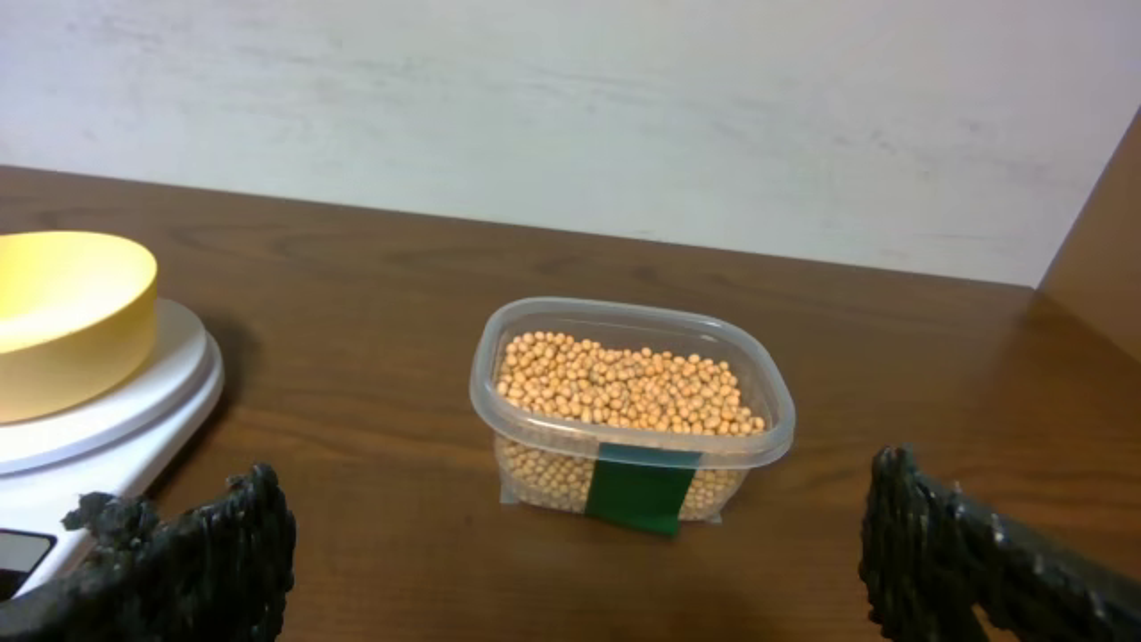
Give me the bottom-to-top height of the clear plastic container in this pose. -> 7.2 cm.
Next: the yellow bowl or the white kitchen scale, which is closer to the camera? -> The white kitchen scale.
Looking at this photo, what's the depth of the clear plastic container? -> 27.7 cm.
